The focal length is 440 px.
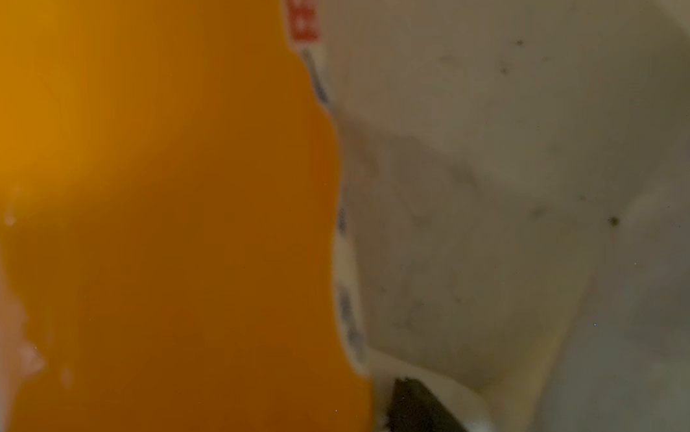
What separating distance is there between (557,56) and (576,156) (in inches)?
0.88

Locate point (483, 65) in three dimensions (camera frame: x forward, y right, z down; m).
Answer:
(0.100, 0.028, -0.031)

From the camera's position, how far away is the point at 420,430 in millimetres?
88

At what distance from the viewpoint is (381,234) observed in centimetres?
10.8

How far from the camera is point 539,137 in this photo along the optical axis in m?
0.109

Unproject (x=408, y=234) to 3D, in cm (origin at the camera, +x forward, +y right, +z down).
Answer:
(10.9, 1.3, 0.3)

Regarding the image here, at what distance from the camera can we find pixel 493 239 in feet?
0.378

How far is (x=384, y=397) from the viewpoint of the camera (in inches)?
4.36

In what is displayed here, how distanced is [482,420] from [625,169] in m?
0.065

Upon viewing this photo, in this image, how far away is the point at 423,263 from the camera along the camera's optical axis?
4.44 inches

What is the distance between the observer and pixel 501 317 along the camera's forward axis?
0.399 ft

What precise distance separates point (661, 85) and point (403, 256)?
0.064m

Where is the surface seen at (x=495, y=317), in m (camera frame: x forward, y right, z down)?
(0.121, 0.034, 0.022)

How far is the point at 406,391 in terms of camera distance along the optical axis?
0.096 meters

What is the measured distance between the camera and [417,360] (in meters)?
0.120
